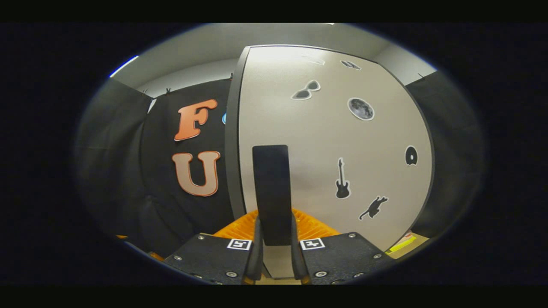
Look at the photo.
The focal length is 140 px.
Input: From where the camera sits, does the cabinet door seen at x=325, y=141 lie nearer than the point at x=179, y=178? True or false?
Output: True.
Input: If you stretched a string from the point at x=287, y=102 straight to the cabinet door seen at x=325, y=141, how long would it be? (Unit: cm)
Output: 8.4
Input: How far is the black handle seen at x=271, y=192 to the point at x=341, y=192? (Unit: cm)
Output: 10.6
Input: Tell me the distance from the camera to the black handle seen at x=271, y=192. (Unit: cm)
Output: 12.1
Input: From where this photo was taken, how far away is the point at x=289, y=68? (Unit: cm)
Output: 19.4
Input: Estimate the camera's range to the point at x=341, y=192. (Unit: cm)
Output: 16.7
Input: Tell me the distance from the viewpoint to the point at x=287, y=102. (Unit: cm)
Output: 18.2
